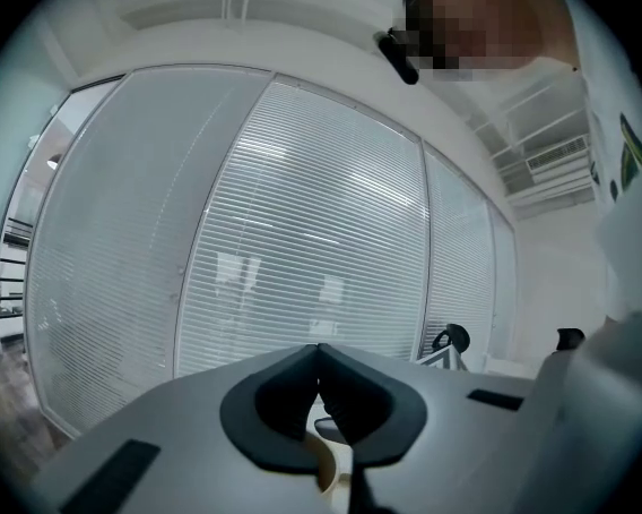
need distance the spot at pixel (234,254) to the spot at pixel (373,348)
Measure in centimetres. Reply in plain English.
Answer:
The direct distance between the spot at pixel (234,254) and the spot at pixel (373,348) works out to 67.9cm.
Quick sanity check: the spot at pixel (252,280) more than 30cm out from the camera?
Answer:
yes
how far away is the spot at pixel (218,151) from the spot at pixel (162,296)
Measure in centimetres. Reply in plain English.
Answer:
The distance of the spot at pixel (162,296) from the spot at pixel (218,151) is about 57.9cm.
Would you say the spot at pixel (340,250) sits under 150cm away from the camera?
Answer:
yes
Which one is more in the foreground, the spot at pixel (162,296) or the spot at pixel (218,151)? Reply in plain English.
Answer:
Of the spot at pixel (162,296) and the spot at pixel (218,151), the camera is closer to the spot at pixel (162,296).
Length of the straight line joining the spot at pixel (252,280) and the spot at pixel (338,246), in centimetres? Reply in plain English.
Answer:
The spot at pixel (252,280) and the spot at pixel (338,246) are 35.3cm apart.
